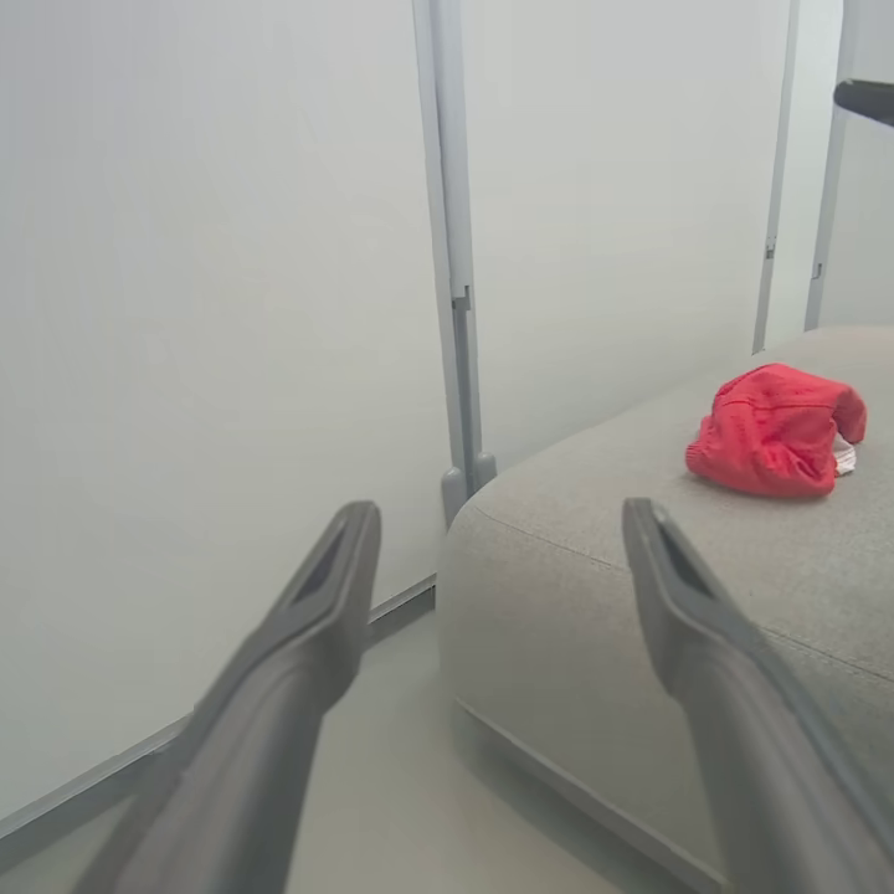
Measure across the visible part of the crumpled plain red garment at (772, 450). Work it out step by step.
True size ≈ 11.0 cm
Opposite edges: (757, 497), (798, 370)
Apparent size = √((798 - 757)² + (497 - 370)²) = 133 px
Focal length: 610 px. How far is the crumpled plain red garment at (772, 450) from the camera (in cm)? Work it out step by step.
Depth = focal length × true size / apparent size = 610 × 11.0 / 133 = 50.5 cm
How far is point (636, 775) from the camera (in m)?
0.46
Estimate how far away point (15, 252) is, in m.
0.47
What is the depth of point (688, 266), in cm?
131.0
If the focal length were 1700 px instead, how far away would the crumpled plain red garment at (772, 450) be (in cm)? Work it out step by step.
Depth = focal length × true size / apparent size = 1700 × 11.0 / 133 = 140.6 cm
